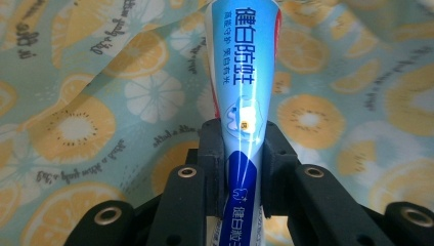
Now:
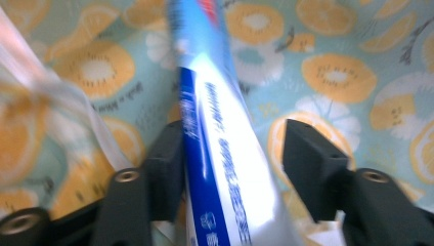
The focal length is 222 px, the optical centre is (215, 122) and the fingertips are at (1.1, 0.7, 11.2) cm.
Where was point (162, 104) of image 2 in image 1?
[145, 162]
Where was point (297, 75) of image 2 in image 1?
[274, 119]
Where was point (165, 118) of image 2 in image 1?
[149, 178]
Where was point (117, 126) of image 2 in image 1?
[102, 191]
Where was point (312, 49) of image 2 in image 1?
[288, 90]
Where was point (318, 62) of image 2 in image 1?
[293, 104]
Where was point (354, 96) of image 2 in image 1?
[325, 141]
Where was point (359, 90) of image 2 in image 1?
[329, 135]
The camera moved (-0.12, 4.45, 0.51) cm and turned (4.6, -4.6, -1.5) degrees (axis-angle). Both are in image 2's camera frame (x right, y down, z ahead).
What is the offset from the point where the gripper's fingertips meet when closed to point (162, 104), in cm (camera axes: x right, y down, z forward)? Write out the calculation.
Same point in image 1: (145, 162)
Lens distortion: small
Corrected for the turn = (145, 162) rotated by (-4.6, 4.6, 1.5) degrees = (162, 178)
Shift in y = 178 - 104 = 74 px
Pixels from centre = 178 - 122 = 56 px
Depth = (focal length × move down - pixels from centre × move ahead) / shift = (222 × 4.45 - 56 × 0.51) / 74 = (987.9 - 28.56) / 74 = 959.34 / 74 = 13.0 cm
Right of the camera = (x - centre x) × depth / focal length = (162 - 215) × 13.0 / 222 = -3.1 cm
Down from the camera = (y - centre y) × depth / focal length = (104 - 122) × 13.0 / 222 = -1.1 cm
Offset = (right, down, depth) - fingertips = (-3.1, -1.1, 13.0) - (1.1, 0.7, 11.2) = (-4.2, -1.8, 1.8) cm
Between the fingers? no
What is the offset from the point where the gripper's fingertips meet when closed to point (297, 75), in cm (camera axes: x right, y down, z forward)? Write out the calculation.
Same point in image 1: (274, 119)
Lens distortion: small
Corrected for the turn = (274, 119) rotated by (-4.6, 4.6, 1.5) degrees = (294, 139)
Shift in y = 139 - 75 = 64 px
Pixels from centre = 139 - 122 = 17 px
Depth = (focal length × move down - pixels from centre × move ahead) / shift = (222 × 4.45 - 17 × 0.51) / 64 = (987.9 - 8.67) / 64 = 979.23 / 64 = 15.3 cm
Right of the camera = (x - centre x) × depth / focal length = (297 - 215) × 15.3 / 222 = 5.7 cm
Down from the camera = (y - centre y) × depth / focal length = (75 - 122) × 15.3 / 222 = -3.2 cm
Offset = (right, down, depth) - fingertips = (5.7, -3.2, 15.3) - (1.1, 0.7, 11.2) = (4.6, -3.9, 4.1) cm
Between the fingers? no
